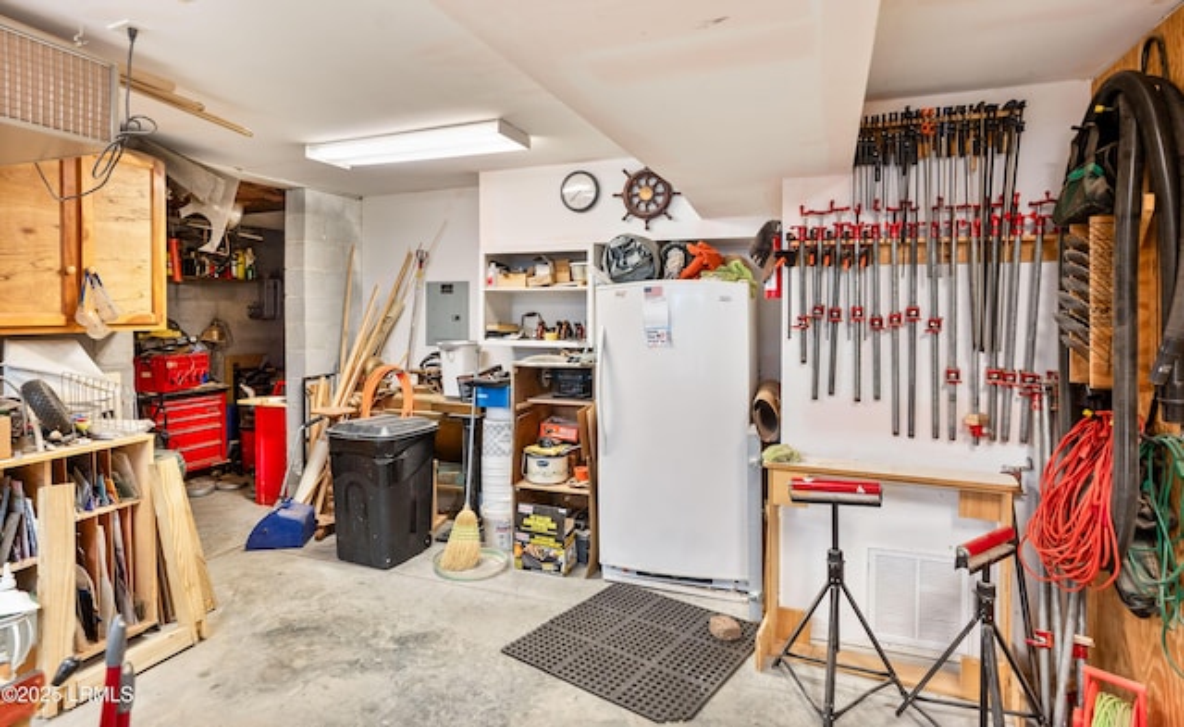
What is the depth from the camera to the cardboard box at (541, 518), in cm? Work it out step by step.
Edge pixels: (515, 517), (575, 525)
True span parallel to the image plane ~ 36.1 cm
Span in pixels = sqrt((575 - 515)**2 + (525 - 517)**2) = 61 px
Focal length ~ 660 px
Depth = focal length * true span / span in pixels = 660 * 36.1 / 61 = 390.6 cm
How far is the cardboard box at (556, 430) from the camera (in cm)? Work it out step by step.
Edge pixels: (539, 432), (578, 431)
True span parallel to the image plane ~ 25.1 cm
Span in pixels = sqrt((578 - 539)**2 + (432 - 431)**2) = 39 px
Depth = focal length * true span / span in pixels = 660 * 25.1 / 39 = 424.8 cm
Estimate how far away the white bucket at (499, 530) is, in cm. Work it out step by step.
Edge pixels: (496, 502), (498, 550)
True span parallel to the image plane ~ 30.9 cm
Span in pixels = sqrt((498 - 496)**2 + (550 - 502)**2) = 48 px
Depth = focal length * true span / span in pixels = 660 * 30.9 / 48 = 424.9 cm
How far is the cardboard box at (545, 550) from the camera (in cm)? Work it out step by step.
Edge pixels: (513, 551), (577, 554)
True span parallel to the image plane ~ 38.0 cm
Span in pixels = sqrt((577 - 513)**2 + (554 - 551)**2) = 64 px
Depth = focal length * true span / span in pixels = 660 * 38.0 / 64 = 391.9 cm
